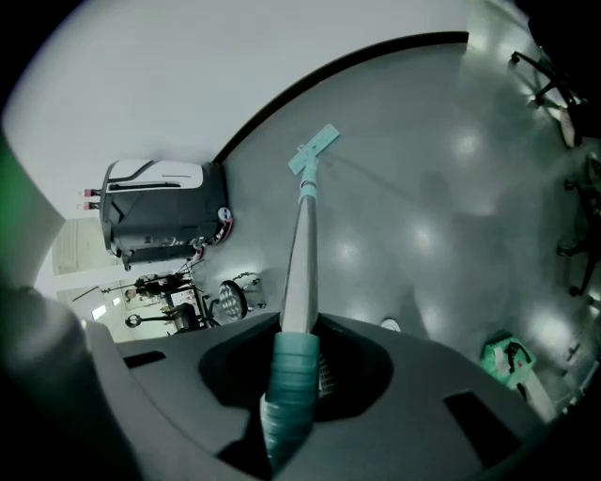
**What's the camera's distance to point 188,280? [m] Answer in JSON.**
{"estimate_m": 1.83}

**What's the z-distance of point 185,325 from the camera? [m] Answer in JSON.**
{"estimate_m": 1.24}

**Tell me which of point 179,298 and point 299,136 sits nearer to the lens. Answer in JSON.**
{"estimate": "point 299,136"}

